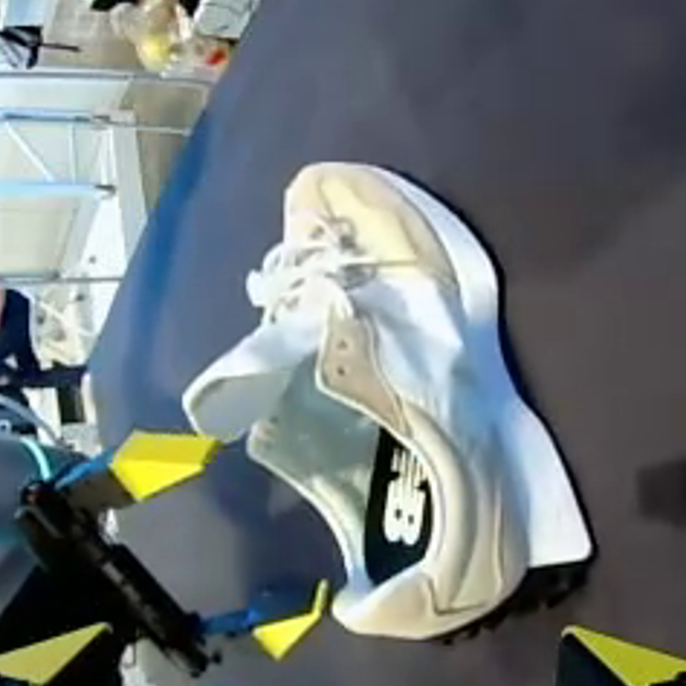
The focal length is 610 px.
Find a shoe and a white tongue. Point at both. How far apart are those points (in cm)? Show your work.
Shoe: at (366, 392), depth ≈ 26.1 cm
White tongue: at (238, 392), depth ≈ 27.0 cm
Offset in the image plane ≈ 5.6 cm
Depth offset = 27.0 - 26.1 = 0.9 cm
Straight-line distance = √(offset in the image plane² + depth offset²) = √(5.6² + 0.9²) = 5.7 cm
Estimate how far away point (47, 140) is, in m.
3.10
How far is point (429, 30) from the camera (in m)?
0.33
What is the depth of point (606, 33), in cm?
23.6
